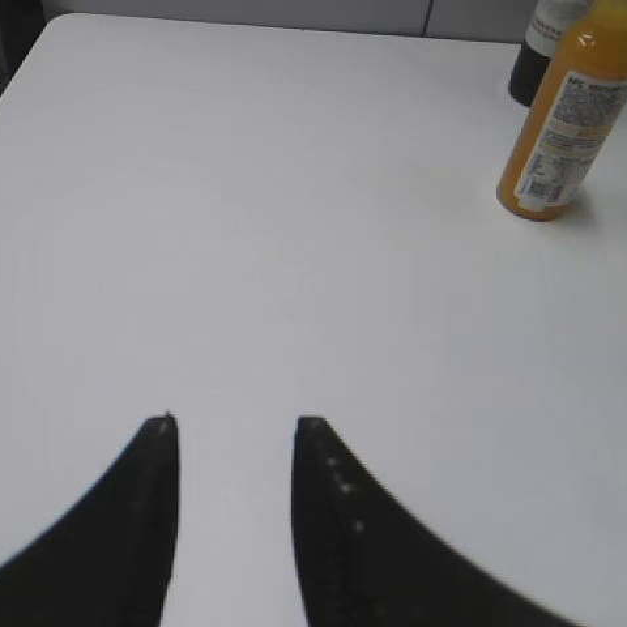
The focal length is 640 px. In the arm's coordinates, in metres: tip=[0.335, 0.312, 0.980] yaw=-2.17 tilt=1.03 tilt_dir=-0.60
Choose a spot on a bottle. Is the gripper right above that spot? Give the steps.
Bottle: at (591, 77)
Where the gripper would land: below the picture
Error right in the picture ≈ 0.220 m
Error up in the picture ≈ 0.302 m
Picture right, in the arm's axes = (cos(yaw), sin(yaw)) = (cos(-2.17), sin(-2.17)) = (-0.564, -0.826)
Picture up, in the arm's axes = (-sin(yaw), cos(yaw)) = (0.826, -0.564)
Move = error right × picture right + error up × picture up = 0.220 × (-0.564, -0.826) + 0.302 × (0.826, -0.564) = (0.125, -0.352) m
Target = tip + move = (0.335, 0.312) + (0.125, -0.352) = (0.460, -0.040) m
Length of the move = √(0.125² + (-0.352)²) = 0.374 m
Lined up (within 0.02 m)? 0.374 ≥ 0.02, so no
